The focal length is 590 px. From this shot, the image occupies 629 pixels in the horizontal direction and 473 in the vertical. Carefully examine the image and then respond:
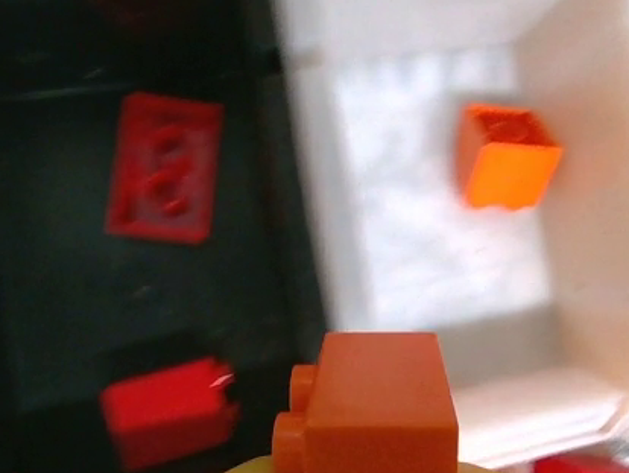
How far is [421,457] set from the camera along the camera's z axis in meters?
0.066

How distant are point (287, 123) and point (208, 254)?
0.087 meters

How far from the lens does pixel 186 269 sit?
235 mm

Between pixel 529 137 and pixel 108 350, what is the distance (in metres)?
0.185

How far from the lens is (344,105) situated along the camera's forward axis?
24.7 cm

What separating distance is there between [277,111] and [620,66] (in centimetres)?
11.7

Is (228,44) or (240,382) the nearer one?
(228,44)

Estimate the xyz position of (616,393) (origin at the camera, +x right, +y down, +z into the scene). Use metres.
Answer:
(0.113, 0.059, 0.211)

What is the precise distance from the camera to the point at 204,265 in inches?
9.30

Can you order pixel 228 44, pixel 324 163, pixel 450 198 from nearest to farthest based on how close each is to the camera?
pixel 324 163, pixel 228 44, pixel 450 198

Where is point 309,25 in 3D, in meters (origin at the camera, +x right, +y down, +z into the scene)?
(-0.001, -0.059, 0.169)

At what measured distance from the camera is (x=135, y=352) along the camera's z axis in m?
0.230

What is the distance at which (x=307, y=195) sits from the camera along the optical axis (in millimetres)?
166

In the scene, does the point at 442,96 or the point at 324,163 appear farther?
the point at 442,96

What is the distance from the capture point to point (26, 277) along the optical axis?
0.744ft

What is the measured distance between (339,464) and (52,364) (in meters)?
0.189

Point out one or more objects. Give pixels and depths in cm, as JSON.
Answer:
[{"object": "orange brick", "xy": [380, 472], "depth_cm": 6.6}]

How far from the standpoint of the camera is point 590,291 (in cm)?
22.7
